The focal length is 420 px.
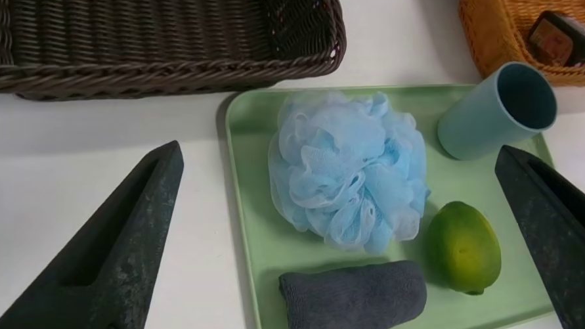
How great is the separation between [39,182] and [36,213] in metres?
0.03

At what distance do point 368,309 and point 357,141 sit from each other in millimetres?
135

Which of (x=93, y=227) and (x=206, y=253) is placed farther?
(x=206, y=253)

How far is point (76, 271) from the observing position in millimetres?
79

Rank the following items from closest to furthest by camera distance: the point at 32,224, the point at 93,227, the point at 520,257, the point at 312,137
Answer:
1. the point at 93,227
2. the point at 312,137
3. the point at 32,224
4. the point at 520,257

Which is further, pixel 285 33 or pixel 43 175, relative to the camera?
pixel 285 33

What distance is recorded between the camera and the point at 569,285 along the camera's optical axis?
8.9 cm

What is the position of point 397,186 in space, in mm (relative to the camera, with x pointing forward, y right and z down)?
(311, 78, 16)

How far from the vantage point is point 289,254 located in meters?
0.38

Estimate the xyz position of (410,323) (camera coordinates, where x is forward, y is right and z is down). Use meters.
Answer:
(0.389, 0.111, 0.148)

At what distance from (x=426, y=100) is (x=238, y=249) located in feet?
0.90

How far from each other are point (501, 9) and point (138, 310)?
47.9 centimetres

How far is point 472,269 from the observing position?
363mm

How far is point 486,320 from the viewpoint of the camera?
411 mm

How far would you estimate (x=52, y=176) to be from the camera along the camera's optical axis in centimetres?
35.2

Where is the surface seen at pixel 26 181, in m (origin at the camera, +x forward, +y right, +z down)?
(0.345, -0.214, 0.014)

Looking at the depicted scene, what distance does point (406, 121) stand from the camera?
1.123 ft

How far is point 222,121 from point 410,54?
247 millimetres

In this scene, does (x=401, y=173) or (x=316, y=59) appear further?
(x=316, y=59)

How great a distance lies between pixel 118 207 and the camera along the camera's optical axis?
3.74 inches

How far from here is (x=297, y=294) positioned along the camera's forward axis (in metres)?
0.33

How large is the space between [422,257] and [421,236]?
0.02 meters

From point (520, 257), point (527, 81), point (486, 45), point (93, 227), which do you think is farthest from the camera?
point (486, 45)
